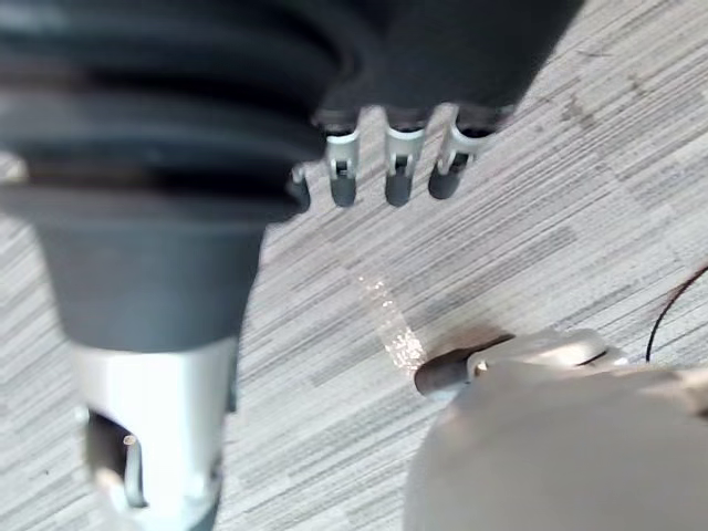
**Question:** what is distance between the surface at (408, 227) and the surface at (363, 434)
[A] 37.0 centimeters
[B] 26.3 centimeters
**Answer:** A

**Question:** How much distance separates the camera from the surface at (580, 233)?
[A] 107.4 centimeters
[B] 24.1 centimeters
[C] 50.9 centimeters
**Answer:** C

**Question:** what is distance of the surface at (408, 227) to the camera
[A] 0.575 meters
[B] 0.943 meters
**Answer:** A

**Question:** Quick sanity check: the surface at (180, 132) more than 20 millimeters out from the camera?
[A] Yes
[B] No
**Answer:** A

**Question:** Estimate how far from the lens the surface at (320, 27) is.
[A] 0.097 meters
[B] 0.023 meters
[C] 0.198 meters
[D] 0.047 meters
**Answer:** D

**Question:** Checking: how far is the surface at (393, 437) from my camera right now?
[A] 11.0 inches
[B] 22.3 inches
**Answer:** B

